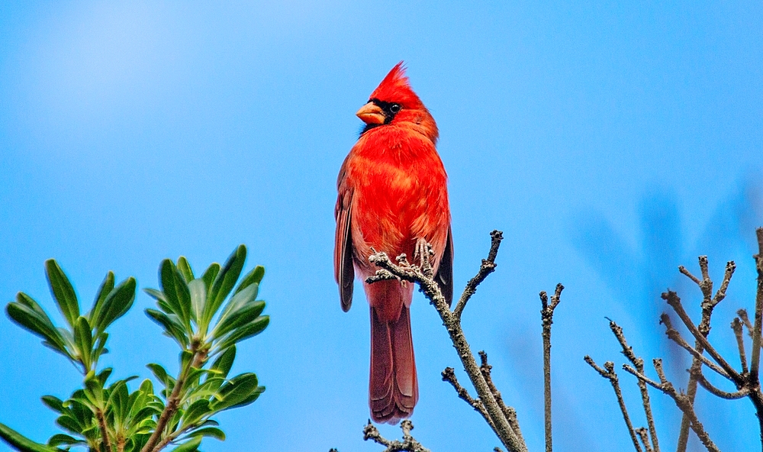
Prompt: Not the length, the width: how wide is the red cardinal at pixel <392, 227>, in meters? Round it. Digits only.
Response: 0.07

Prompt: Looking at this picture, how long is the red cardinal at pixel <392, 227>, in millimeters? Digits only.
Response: 210

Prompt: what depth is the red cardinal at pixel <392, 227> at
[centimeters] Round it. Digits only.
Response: 68

